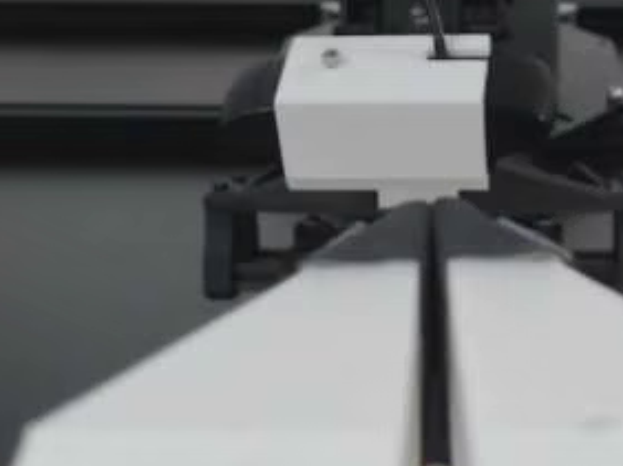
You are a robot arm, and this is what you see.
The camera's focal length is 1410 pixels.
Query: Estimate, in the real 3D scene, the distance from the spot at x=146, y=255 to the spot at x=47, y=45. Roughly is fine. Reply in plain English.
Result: About 26 centimeters, straight-line.
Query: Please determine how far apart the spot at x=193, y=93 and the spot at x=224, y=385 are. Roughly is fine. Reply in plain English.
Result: Estimated: 77 centimeters.
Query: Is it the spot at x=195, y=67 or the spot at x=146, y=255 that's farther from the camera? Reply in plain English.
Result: The spot at x=195, y=67.
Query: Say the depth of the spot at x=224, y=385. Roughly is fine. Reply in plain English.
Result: That's 8 centimeters.
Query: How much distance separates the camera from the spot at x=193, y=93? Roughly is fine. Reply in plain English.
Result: Roughly 84 centimeters.
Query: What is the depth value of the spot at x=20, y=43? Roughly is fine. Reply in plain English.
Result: 91 centimeters.
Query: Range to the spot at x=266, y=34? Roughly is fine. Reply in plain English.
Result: 91 centimeters, roughly.
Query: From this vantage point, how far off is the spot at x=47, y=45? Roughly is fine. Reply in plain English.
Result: 91 centimeters.
